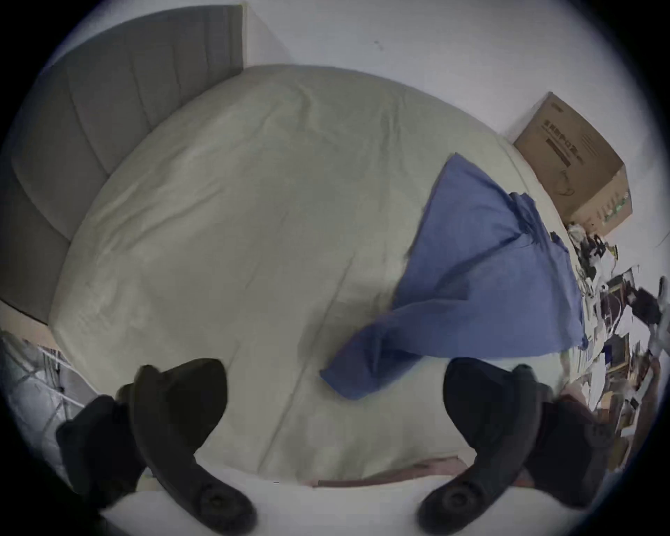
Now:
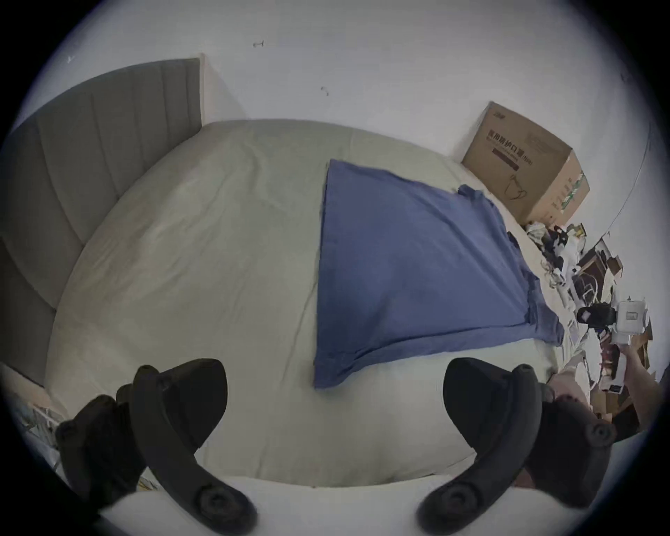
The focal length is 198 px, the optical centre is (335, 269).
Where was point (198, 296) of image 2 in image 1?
[232, 218]
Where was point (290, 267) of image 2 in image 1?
[345, 198]
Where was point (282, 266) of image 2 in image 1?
[336, 196]
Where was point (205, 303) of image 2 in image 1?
[239, 226]
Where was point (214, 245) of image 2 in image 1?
[257, 167]
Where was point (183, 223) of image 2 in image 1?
[222, 146]
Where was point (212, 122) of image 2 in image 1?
[255, 65]
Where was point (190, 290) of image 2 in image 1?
[223, 212]
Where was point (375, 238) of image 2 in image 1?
[434, 188]
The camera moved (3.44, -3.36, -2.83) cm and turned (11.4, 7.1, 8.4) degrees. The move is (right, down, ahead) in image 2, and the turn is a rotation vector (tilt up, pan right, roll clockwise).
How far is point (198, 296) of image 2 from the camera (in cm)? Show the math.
In image 1: (232, 218)
Lens distortion: too large to triangulate
Depth ≈ 21.4 cm
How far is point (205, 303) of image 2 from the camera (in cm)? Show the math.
In image 1: (239, 226)
Lens distortion: too large to triangulate
Depth ≈ 21.1 cm
